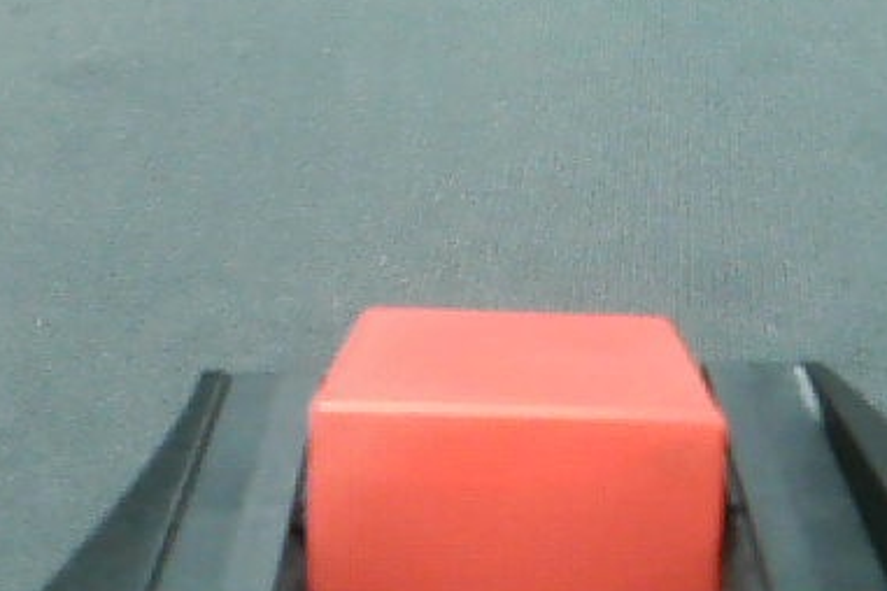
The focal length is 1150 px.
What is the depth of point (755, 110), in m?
0.581
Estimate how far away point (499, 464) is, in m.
0.094
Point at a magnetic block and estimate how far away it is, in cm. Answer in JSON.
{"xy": [515, 471], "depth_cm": 9.4}
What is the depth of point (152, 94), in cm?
61.5
